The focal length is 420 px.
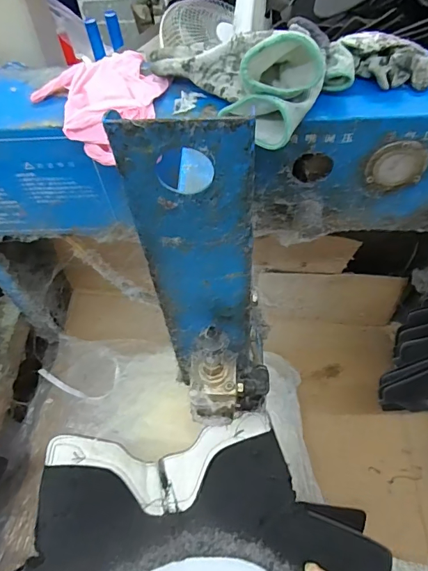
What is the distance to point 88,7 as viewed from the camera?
2.239m

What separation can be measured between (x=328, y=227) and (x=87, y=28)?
2.875 feet

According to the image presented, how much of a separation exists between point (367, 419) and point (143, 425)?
1.167ft

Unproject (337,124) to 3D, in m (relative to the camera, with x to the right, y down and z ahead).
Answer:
(0.112, -0.146, 0.375)

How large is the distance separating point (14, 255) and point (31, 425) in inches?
10.99

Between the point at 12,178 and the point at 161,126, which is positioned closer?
the point at 161,126

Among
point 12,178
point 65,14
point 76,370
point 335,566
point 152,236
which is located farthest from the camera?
point 65,14

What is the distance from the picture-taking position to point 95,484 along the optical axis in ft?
1.322

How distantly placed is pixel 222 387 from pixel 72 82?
324 millimetres

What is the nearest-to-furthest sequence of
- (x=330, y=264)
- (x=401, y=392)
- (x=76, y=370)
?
(x=401, y=392), (x=330, y=264), (x=76, y=370)

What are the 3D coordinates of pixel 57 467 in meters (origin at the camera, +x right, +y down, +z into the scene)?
(-0.149, 0.174, 0.397)

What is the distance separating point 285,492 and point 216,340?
237mm

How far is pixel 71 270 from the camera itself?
0.782 m

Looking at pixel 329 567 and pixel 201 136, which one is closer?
pixel 201 136

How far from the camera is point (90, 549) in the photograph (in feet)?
1.230

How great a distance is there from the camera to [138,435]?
662 millimetres

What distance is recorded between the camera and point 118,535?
38.9cm

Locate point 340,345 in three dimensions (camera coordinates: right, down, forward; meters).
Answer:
(0.225, 0.106, 0.736)

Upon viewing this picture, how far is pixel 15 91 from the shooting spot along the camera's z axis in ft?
1.406

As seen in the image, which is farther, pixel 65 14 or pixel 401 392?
pixel 65 14

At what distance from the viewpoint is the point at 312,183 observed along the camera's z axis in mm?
431

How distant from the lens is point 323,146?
39.6cm

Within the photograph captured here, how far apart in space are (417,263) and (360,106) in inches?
13.59
